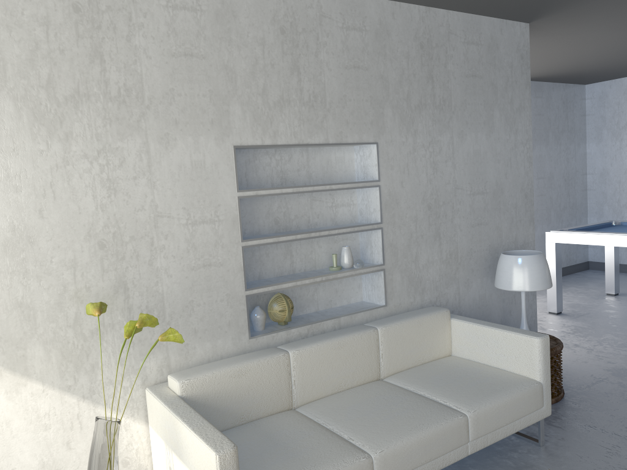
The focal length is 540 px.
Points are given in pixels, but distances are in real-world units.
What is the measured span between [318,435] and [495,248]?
82.7 inches

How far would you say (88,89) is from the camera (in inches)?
90.9

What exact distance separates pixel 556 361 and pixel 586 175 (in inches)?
190

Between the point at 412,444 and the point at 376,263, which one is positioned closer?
the point at 412,444

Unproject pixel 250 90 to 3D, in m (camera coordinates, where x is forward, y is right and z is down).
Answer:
(2.73, -0.32, -0.72)

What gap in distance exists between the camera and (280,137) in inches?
112

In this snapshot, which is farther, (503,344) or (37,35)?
(503,344)

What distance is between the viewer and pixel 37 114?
221 centimetres

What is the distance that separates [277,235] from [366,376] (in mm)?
898

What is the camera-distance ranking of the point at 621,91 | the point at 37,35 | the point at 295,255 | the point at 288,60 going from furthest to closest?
the point at 621,91, the point at 295,255, the point at 288,60, the point at 37,35

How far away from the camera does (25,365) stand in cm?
222

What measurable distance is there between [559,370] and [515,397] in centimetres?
93

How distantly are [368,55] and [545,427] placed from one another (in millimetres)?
2347

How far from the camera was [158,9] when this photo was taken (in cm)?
246

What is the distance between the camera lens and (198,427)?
2018 mm

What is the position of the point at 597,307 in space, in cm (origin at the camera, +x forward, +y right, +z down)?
(551, 289, 74)

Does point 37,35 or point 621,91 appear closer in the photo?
point 37,35

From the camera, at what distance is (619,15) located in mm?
3887

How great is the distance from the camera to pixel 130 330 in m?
2.16

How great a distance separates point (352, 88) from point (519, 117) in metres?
1.52

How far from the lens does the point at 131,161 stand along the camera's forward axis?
2421 millimetres

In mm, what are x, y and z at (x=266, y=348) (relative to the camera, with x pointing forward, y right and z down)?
(2846, -249, 595)

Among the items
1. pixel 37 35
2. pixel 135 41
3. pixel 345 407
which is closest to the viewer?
pixel 37 35
